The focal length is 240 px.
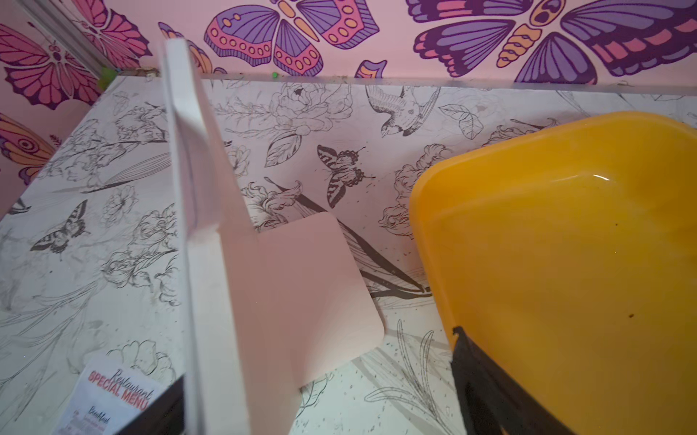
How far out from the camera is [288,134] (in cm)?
37.0

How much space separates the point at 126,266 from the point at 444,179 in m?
0.398

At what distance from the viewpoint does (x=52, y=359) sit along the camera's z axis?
28.1cm

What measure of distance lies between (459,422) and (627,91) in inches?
16.68

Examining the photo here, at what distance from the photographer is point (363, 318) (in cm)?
24.9

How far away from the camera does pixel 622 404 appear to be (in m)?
0.192

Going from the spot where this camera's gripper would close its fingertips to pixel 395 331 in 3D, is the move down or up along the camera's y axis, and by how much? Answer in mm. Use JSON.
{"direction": "down", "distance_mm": 58}

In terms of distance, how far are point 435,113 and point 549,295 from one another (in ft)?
0.794

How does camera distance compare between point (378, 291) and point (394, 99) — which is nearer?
point (378, 291)

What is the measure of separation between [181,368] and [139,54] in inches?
22.52

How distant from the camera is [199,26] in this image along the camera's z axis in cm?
41.8

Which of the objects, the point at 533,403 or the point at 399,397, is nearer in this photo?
the point at 533,403

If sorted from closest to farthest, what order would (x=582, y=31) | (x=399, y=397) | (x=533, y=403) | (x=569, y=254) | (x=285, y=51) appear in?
1. (x=533, y=403)
2. (x=399, y=397)
3. (x=569, y=254)
4. (x=582, y=31)
5. (x=285, y=51)

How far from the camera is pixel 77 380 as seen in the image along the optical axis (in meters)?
0.267

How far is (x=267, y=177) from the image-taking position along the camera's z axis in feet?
1.123

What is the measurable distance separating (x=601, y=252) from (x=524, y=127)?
15.9 cm

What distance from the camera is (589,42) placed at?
308mm

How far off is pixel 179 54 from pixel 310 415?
0.873 ft

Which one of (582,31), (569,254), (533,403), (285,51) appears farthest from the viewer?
(285,51)

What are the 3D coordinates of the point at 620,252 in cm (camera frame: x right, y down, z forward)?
(26.5, 3.5, 23.3)

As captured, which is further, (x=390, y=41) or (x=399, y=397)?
(x=390, y=41)

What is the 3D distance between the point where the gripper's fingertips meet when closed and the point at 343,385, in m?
0.167

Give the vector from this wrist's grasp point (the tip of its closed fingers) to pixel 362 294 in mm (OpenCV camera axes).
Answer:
(21, 29, 163)

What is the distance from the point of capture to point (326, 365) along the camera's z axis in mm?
236

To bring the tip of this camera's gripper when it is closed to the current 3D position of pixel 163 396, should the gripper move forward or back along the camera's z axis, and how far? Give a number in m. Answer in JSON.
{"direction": "back", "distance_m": 0.026}

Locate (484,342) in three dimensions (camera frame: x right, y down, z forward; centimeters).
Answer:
(13.0, 11.0, 22.2)

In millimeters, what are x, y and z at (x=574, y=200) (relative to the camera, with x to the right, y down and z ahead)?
(245, -13, 258)
